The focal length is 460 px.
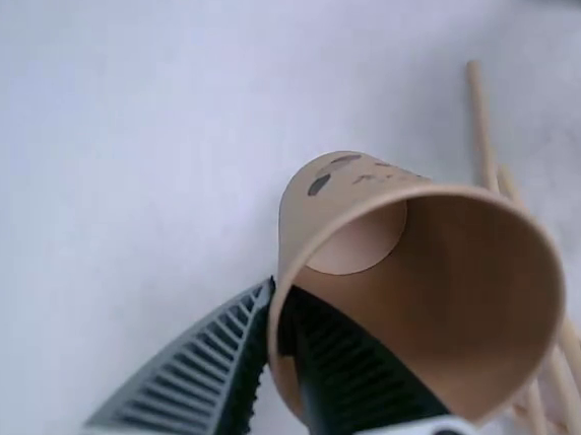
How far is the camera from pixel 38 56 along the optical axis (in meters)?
0.324

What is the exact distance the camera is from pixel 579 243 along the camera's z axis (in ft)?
0.567

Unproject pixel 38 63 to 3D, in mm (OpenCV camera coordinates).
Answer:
(-176, -107, 320)

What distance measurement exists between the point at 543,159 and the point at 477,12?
0.278 feet

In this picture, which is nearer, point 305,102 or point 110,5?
point 305,102

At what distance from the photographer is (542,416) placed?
0.160 m

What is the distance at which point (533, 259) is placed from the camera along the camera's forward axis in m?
0.130

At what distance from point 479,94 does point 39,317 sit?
24.0 centimetres

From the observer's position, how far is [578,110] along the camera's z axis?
186 millimetres

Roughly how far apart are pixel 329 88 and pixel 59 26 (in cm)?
22.2

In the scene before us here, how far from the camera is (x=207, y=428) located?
8.4 cm

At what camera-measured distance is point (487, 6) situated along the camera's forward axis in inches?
8.68

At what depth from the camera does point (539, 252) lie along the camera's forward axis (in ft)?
0.417

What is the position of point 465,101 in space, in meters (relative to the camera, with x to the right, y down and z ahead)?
(0.079, -0.052, 0.207)

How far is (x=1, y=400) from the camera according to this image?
0.759ft

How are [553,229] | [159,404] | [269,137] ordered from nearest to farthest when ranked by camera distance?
[159,404]
[553,229]
[269,137]

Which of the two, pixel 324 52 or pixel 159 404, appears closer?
pixel 159 404

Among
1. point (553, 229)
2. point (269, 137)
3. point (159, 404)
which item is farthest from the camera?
point (269, 137)

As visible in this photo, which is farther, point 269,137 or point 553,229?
point 269,137

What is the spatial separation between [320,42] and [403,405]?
203 millimetres

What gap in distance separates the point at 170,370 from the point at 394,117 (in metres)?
0.160

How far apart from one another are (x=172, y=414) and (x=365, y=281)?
0.123 meters

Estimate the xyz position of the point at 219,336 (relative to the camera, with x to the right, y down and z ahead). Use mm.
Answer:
(-17, 28, 111)
